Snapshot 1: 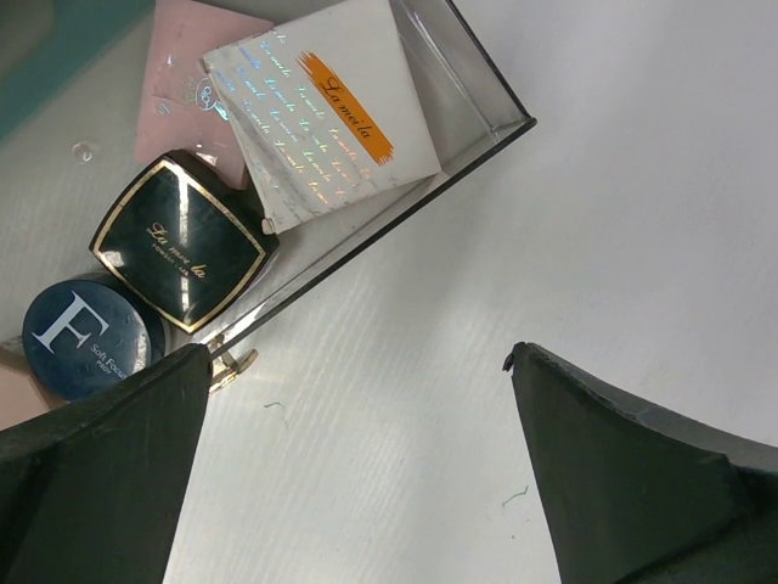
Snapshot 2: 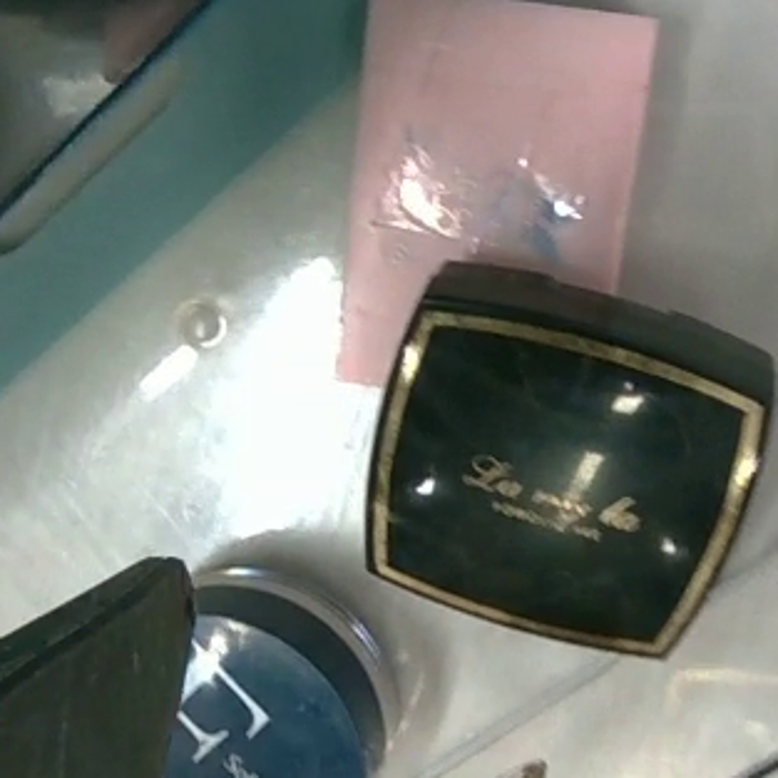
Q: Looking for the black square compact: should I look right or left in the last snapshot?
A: Right.
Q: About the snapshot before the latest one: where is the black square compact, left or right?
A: Left.
